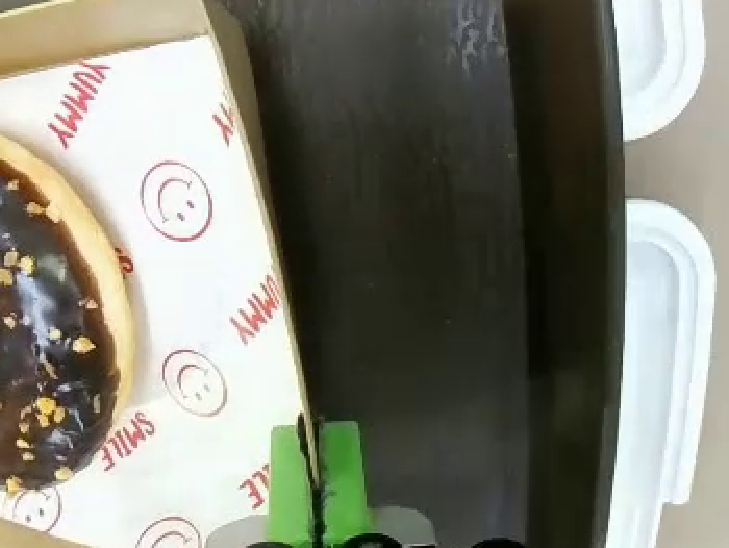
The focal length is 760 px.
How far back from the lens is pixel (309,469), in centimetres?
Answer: 13.4 cm.
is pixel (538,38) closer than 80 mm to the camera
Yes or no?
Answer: No.
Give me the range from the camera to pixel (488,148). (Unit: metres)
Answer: 0.147 m.
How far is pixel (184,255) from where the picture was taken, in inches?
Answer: 5.7 in.
